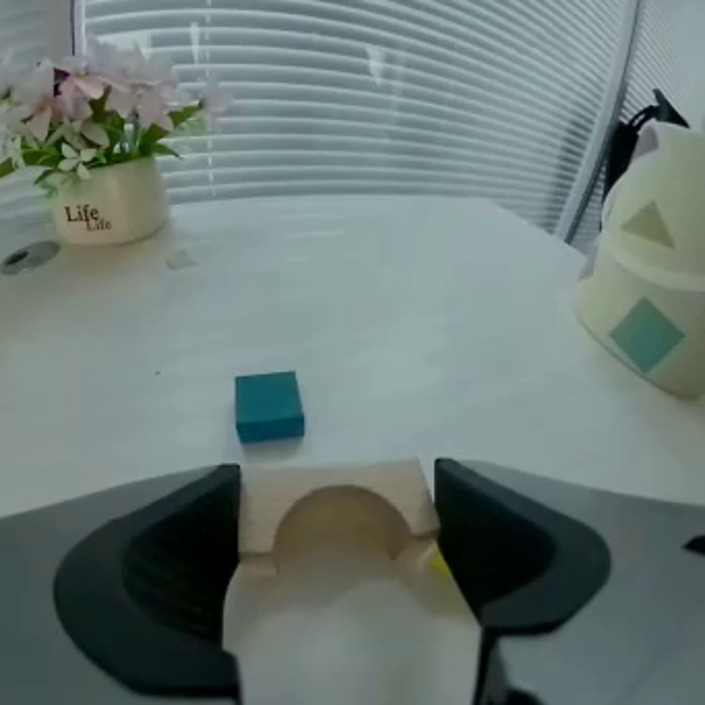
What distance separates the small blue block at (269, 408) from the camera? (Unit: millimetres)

Roughly 135mm.

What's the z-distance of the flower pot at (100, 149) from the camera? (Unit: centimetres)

It's roughly 20.1cm from the lens.

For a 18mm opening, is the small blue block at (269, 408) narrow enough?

no

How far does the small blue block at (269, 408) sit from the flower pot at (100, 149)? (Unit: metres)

Estimated: 0.261m.

